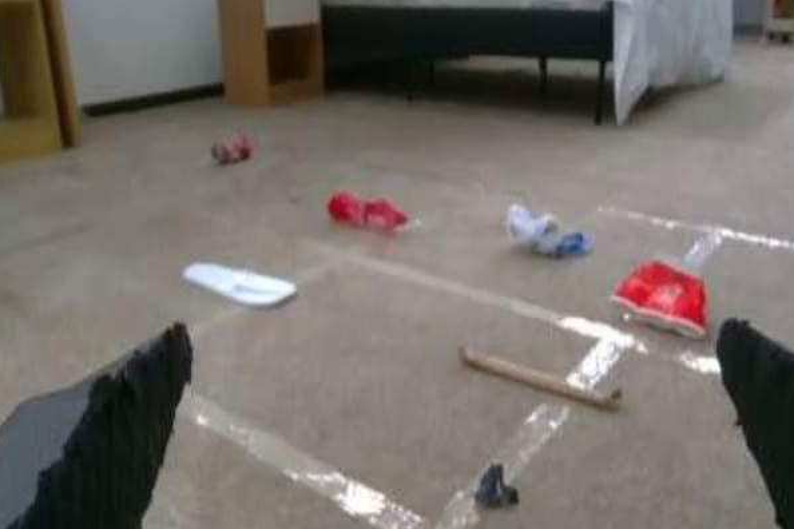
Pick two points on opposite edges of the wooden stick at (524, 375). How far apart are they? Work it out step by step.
True size ≈ 24.7 cm
Opposite edges: (461, 358), (621, 403)
Size in pixels = √((621 - 461)² + (403 - 358)²) = 166 px
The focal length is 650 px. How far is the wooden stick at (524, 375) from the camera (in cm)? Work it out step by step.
Depth = focal length · true size / size in pixels = 650 · 24.7 / 166 = 96.7 cm
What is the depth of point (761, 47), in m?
4.95
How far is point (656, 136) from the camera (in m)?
2.40
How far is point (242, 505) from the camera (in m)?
0.76
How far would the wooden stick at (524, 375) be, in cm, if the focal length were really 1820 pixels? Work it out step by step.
Depth = focal length · true size / size in pixels = 1820 · 24.7 / 166 = 270.8 cm
